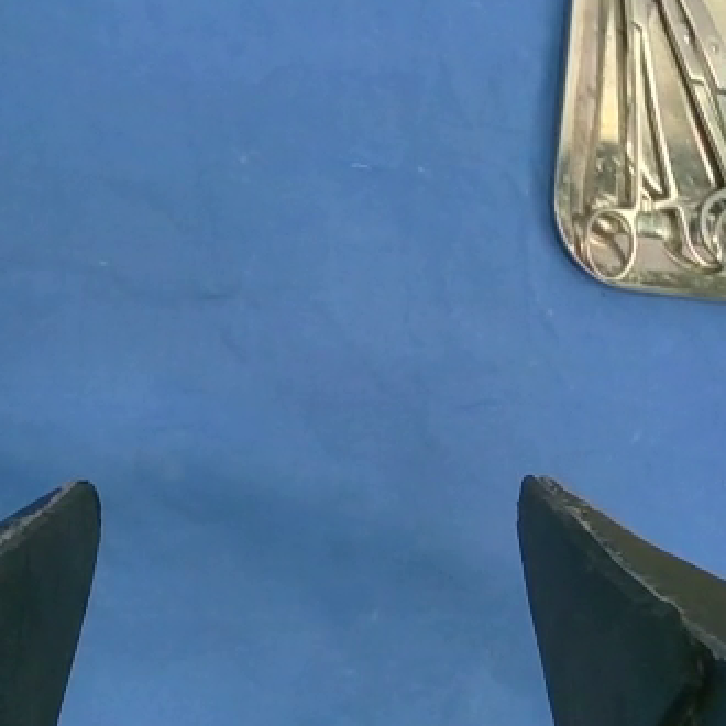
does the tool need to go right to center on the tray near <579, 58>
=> Yes
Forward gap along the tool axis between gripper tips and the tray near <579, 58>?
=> 22.1 cm
